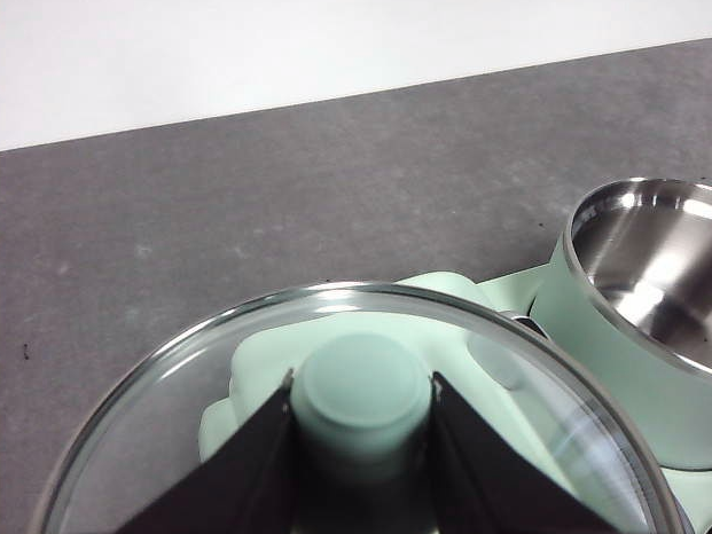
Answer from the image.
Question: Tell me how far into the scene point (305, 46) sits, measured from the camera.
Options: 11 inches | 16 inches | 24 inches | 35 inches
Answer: 24 inches

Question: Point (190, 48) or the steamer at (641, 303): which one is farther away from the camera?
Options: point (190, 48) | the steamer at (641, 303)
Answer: point (190, 48)

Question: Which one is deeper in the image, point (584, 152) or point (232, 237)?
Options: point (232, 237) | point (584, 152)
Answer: point (584, 152)

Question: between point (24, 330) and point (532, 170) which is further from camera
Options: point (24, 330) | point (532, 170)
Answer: point (532, 170)

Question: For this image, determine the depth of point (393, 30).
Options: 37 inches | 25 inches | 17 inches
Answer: 25 inches

